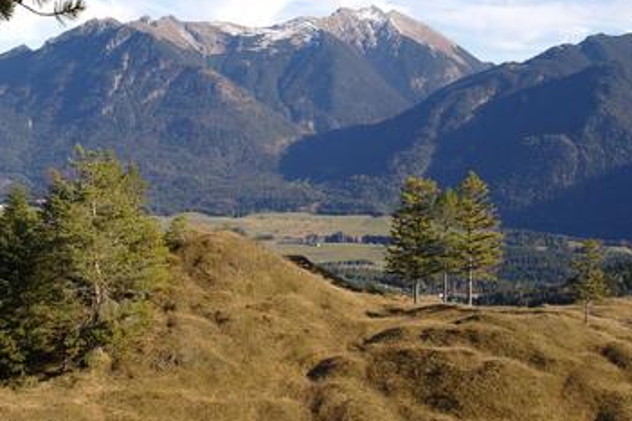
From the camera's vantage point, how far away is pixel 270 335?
187 ft

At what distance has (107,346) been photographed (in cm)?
5267

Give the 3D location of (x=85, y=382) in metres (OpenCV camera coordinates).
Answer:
(-15.80, 11.79, 50.09)

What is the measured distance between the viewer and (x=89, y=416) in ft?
149

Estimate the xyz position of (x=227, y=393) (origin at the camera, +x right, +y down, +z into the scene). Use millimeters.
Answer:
(-6017, 12499, 49714)

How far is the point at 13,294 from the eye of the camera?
2003 inches

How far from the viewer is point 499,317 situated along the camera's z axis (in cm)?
5796

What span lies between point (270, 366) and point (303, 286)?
50.1 ft

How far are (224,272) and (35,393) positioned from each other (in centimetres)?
2159

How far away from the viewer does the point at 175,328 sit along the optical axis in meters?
55.9

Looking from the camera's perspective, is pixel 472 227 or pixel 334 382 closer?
pixel 334 382

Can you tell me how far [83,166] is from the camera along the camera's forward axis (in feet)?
177

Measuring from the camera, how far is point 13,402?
46954 mm

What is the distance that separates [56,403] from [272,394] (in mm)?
13841

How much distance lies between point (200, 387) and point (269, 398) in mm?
5038

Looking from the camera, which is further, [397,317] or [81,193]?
[397,317]

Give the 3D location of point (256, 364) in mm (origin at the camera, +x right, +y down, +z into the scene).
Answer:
(-4326, 11258, 53038)

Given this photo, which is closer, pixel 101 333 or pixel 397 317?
pixel 101 333

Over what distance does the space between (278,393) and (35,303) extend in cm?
1816

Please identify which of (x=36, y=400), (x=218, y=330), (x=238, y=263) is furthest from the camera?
(x=238, y=263)

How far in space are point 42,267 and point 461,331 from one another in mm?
31415

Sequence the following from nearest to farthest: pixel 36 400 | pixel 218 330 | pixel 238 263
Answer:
pixel 36 400 → pixel 218 330 → pixel 238 263

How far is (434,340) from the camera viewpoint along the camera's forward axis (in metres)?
54.8
